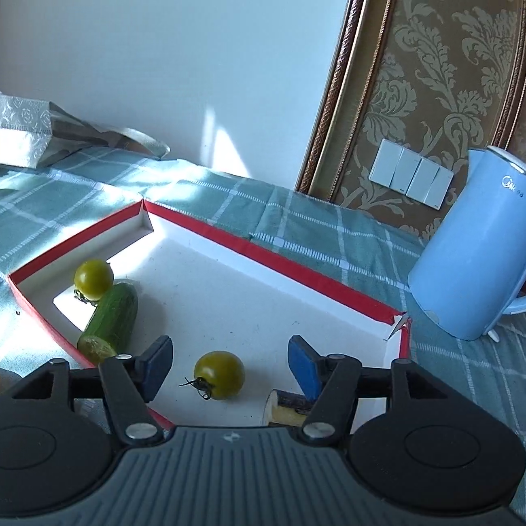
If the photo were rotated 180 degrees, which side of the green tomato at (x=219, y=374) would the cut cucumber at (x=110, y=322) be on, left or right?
Right.
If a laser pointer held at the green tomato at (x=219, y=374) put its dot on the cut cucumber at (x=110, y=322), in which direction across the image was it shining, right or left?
Left.
